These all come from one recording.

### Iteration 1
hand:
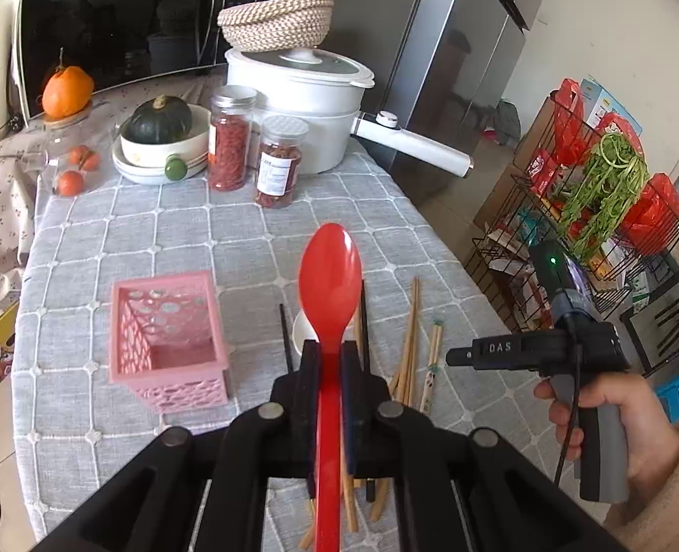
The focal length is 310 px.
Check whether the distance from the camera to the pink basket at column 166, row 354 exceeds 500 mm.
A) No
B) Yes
A

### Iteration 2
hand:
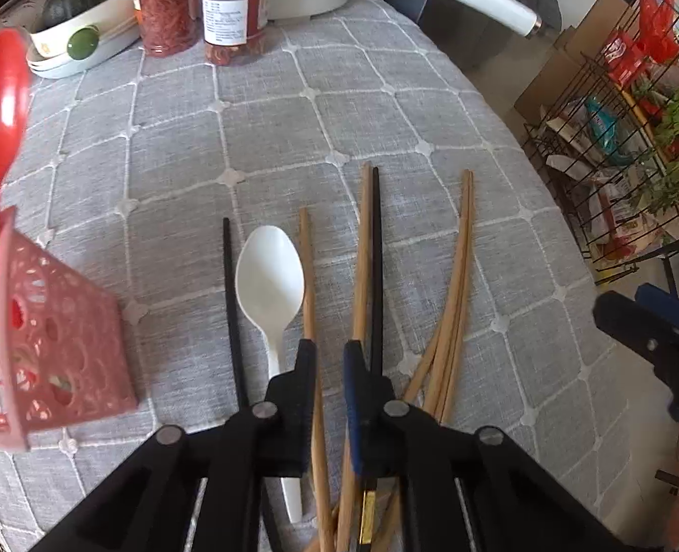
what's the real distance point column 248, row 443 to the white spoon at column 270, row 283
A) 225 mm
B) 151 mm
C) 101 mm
C
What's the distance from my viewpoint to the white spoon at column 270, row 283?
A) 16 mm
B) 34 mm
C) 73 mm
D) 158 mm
D

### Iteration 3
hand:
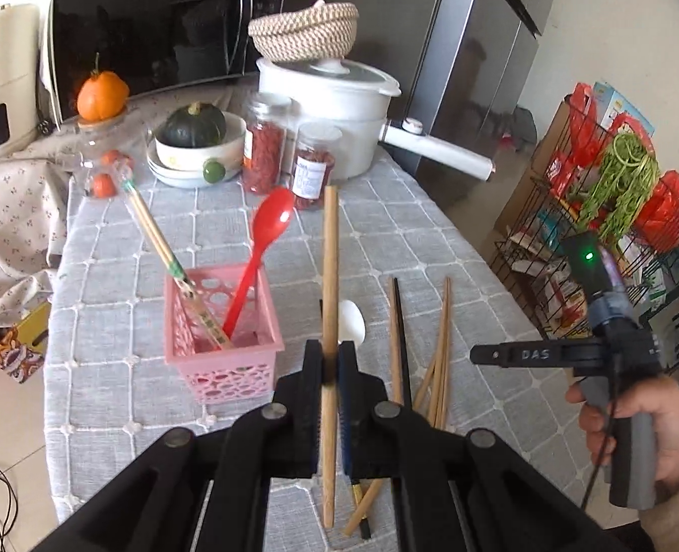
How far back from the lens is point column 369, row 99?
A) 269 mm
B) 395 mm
B
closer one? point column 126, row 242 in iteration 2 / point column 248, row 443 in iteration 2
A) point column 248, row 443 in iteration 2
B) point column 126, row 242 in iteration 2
A

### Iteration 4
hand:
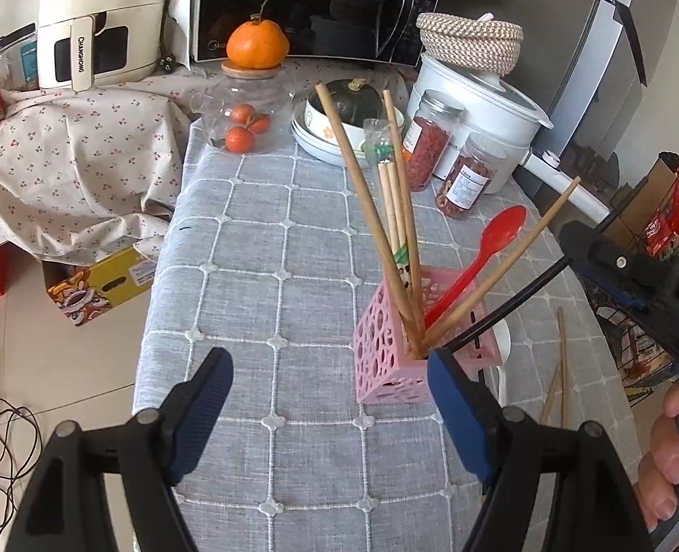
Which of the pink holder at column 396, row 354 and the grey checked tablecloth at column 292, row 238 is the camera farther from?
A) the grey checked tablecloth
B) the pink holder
A
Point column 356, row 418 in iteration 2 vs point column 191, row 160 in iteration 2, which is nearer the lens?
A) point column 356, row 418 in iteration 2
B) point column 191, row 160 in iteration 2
A
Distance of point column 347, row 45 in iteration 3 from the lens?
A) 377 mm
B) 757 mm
A
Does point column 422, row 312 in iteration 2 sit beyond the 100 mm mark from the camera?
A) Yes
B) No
A
